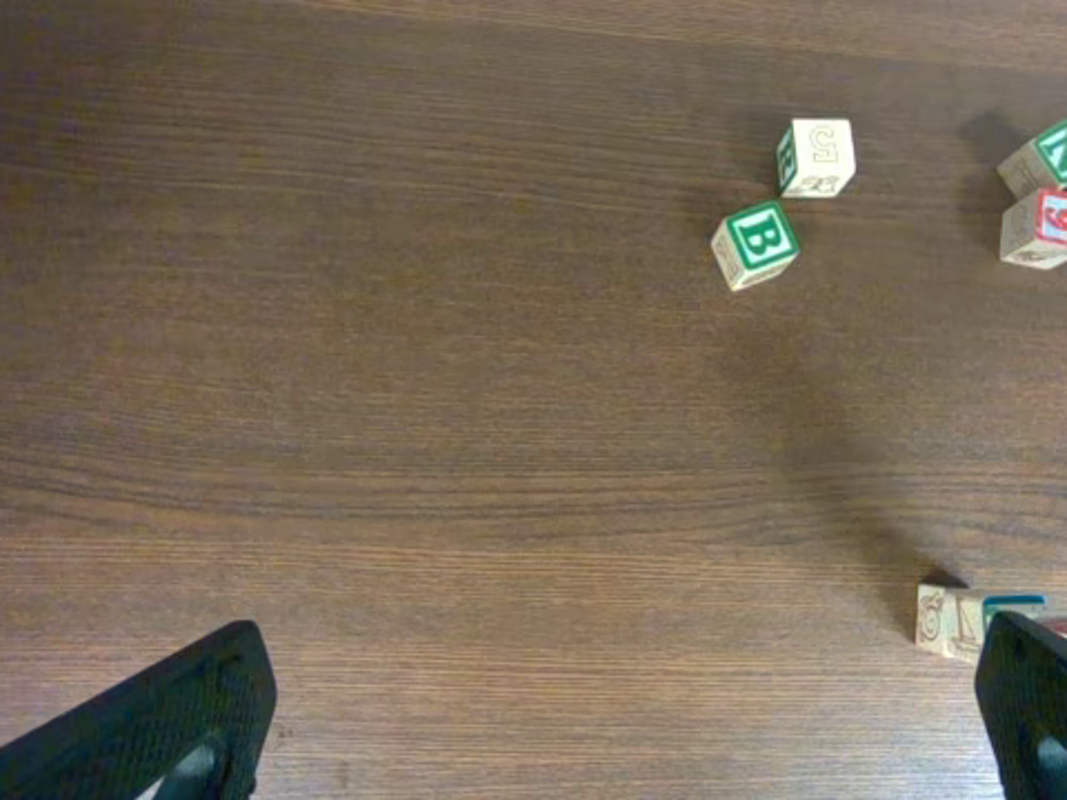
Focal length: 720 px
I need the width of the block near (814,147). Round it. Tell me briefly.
Edge to edge, the block near (814,147) spans 4 centimeters.
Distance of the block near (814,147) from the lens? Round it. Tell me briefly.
The estimated depth of the block near (814,147) from the camera is 36 centimeters.
